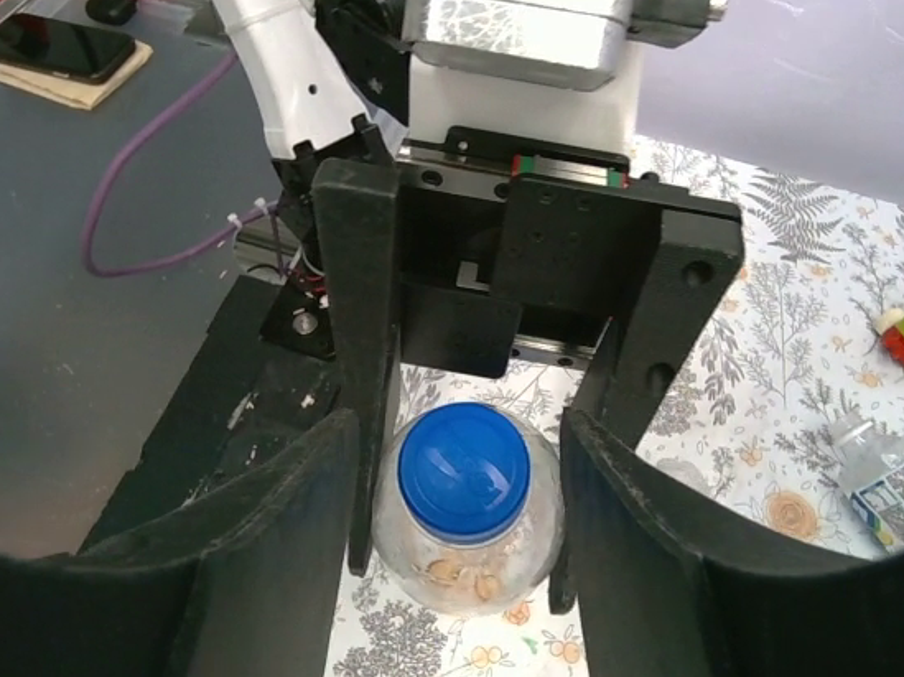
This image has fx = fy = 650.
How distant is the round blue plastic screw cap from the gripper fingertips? 1.1 centimeters
